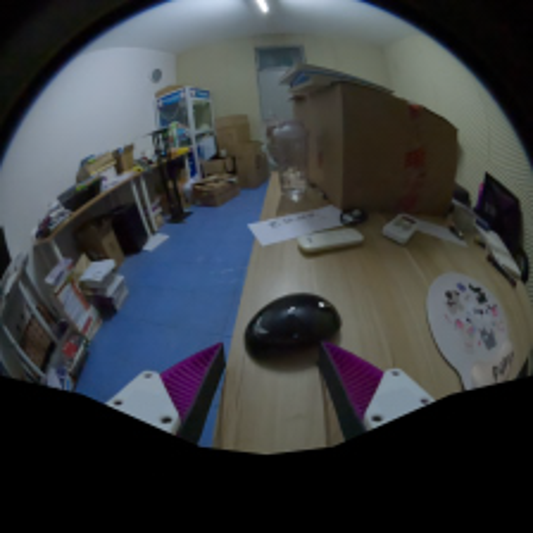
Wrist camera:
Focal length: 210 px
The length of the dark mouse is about 99mm.
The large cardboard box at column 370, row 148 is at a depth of 356mm.
